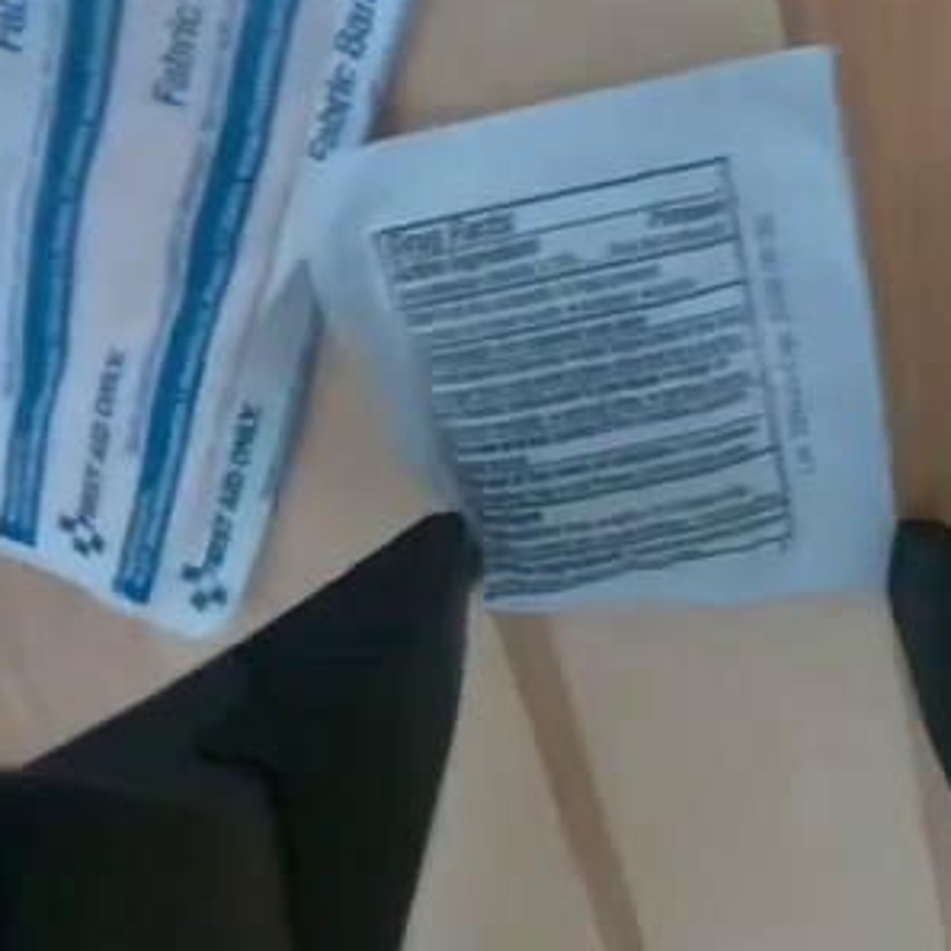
need width of the small square white packet @ <619, 347>
[centimeters] Roughly is fine. Just the number.
5
Camera-to-small square white packet @ <619, 347> range in centimeters? Roughly is fine. Just the number.
9
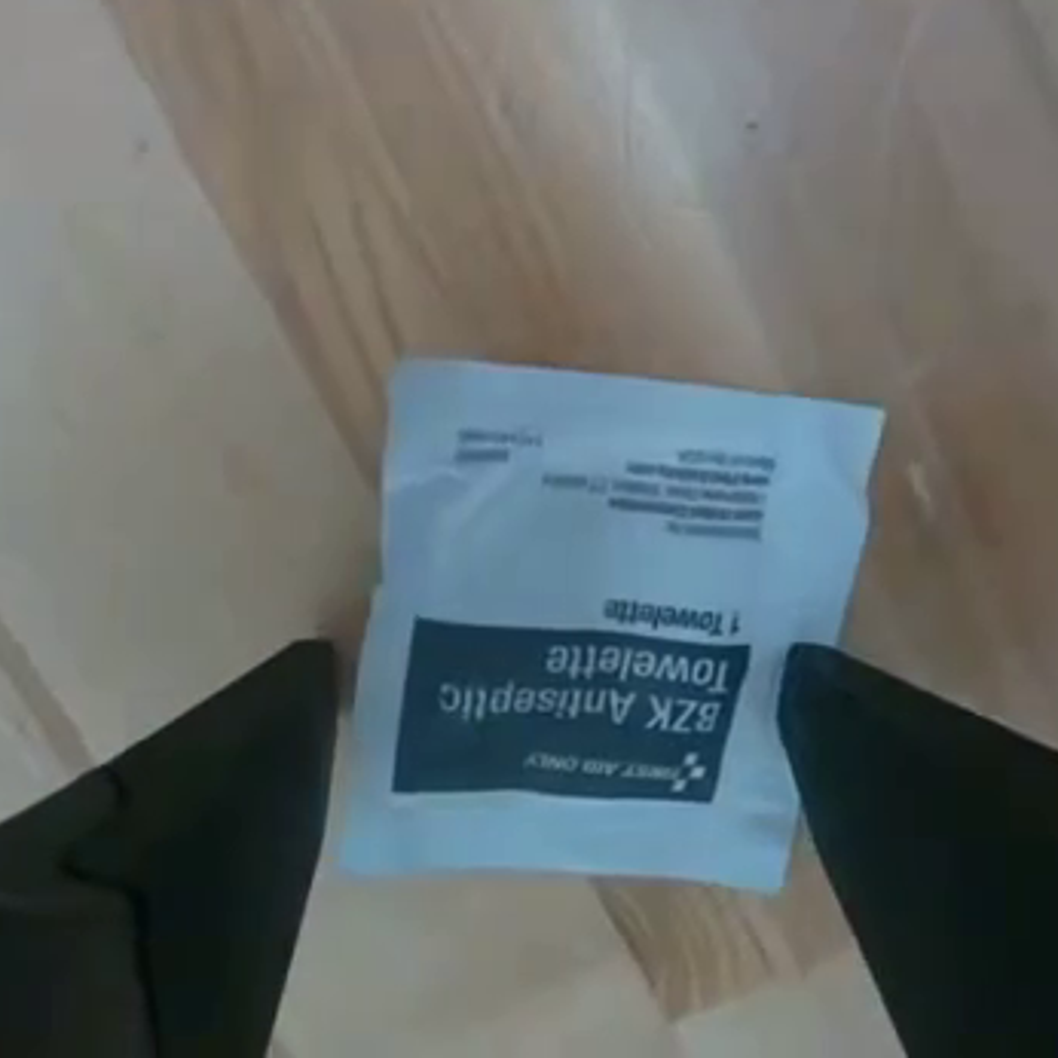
need width of the square towelette packet @ <613, 622>
[centimeters] Roughly is fine. Just the number.
4
Camera-to-square towelette packet @ <613, 622> range in centimeters? Roughly is fine. Just the number.
10
